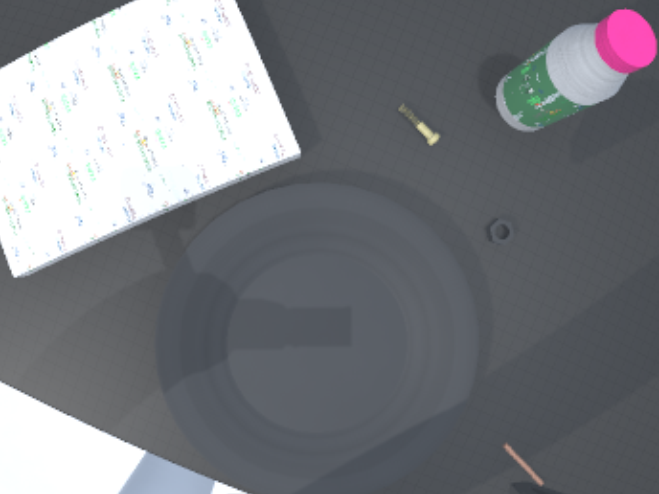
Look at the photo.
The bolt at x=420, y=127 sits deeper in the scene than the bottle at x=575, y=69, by 3.8 inches.
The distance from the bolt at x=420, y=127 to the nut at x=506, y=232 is 3.6 inches.
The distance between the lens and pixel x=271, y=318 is 14.4 inches.
